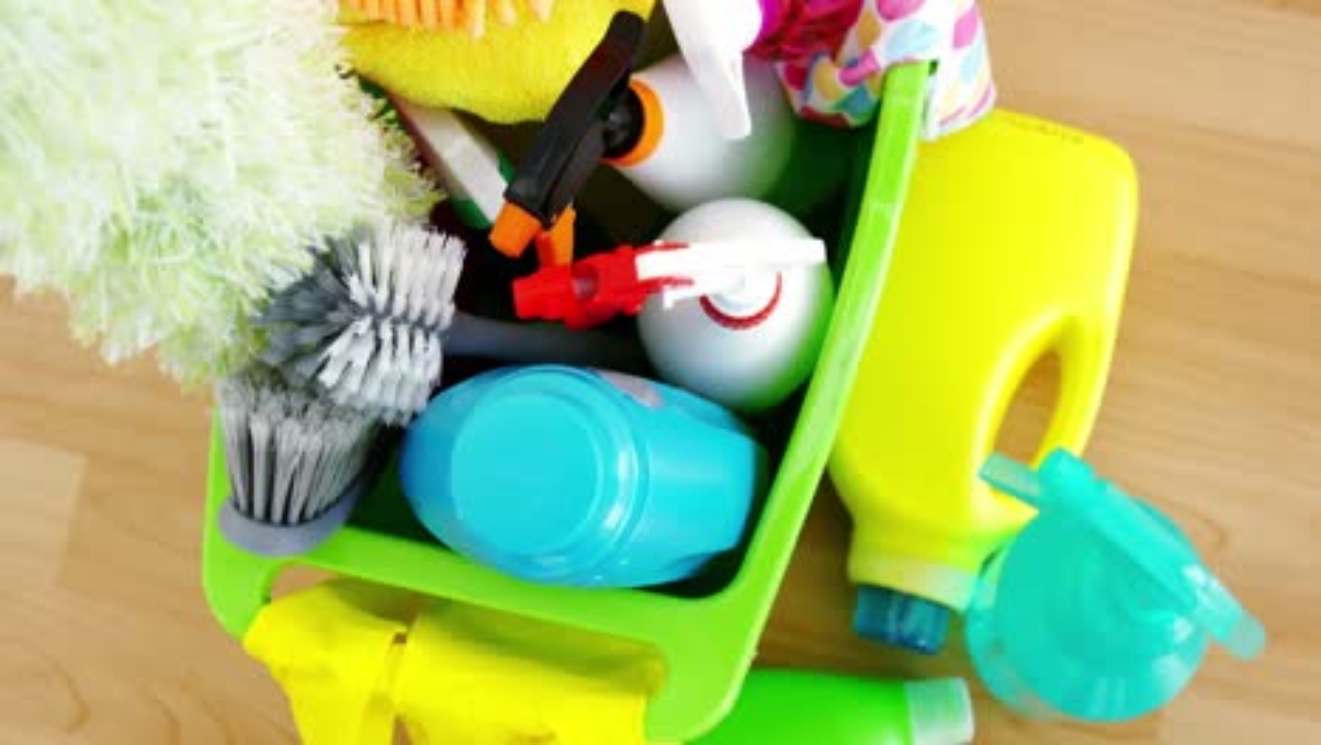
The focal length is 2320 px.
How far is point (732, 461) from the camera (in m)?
1.006
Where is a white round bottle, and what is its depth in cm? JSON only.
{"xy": [743, 314], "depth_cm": 99.6}
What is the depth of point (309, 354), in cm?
93.5
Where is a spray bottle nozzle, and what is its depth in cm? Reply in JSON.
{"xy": [653, 275], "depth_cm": 95.8}
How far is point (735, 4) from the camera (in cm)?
94.7
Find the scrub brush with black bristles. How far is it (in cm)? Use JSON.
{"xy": [402, 325], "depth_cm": 94.2}
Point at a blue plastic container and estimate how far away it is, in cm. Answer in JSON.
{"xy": [582, 475], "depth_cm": 90.9}
